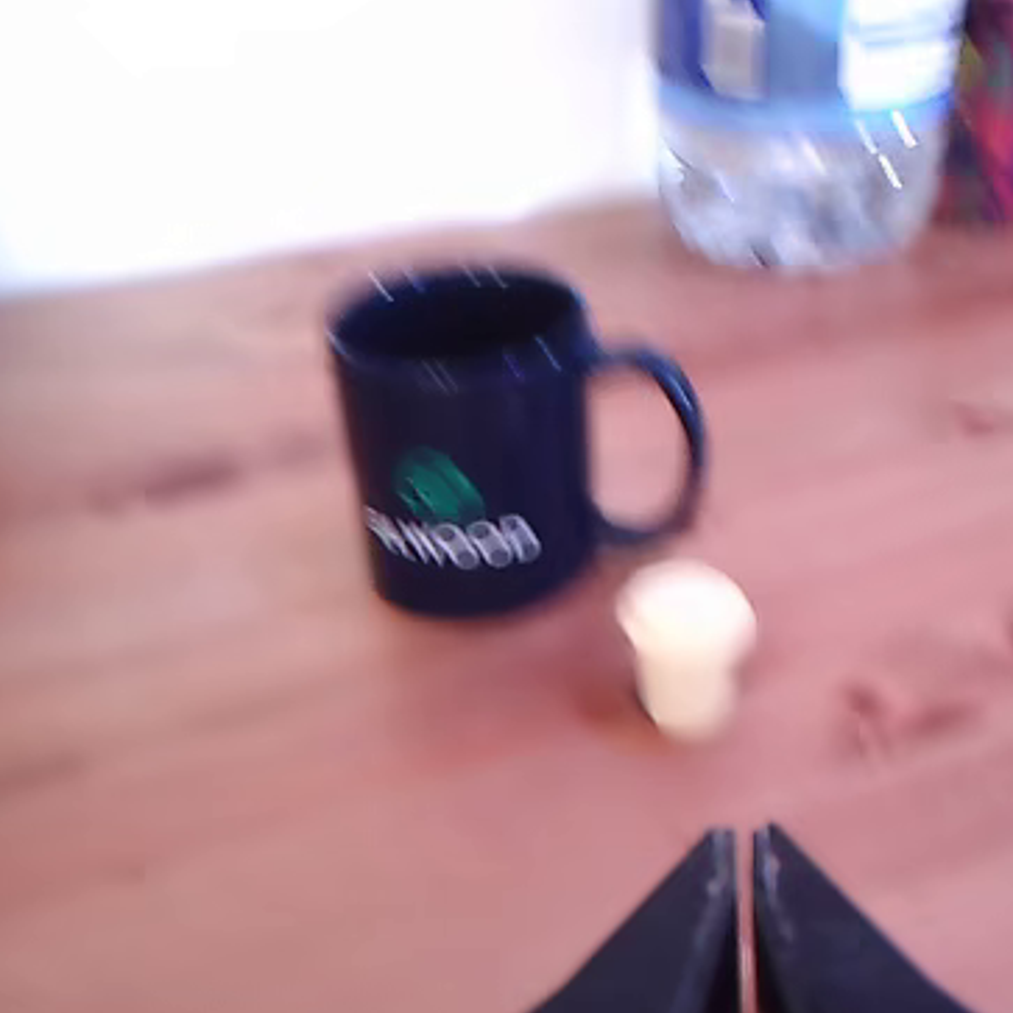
> Hey, how wide's the black mug located at [492, 422]? Spell it out.
One hundred nine millimetres.
> From this vantage point, how far off is the black mug located at [492, 422]? Spell it out.
Three hundred seventy-one millimetres.
